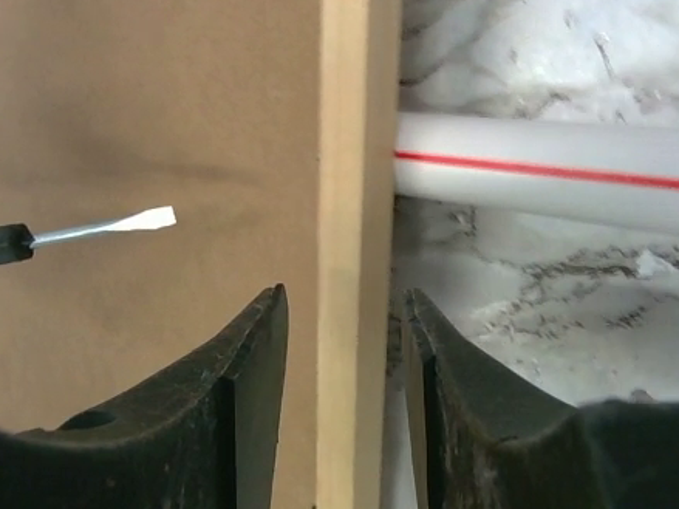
the depth at point (351,215), in cm?
around 16.7 cm
What distance separates point (299,84) from the camera, in cm?
around 17.8 cm
Tell which is farther away: point (98,395) or point (616,175).
point (98,395)
How far is point (67,158) from where the picture was taken, in cm?
around 27.5 cm
Depth comparison between point (160,76) and point (423,368): which is farther?
point (160,76)
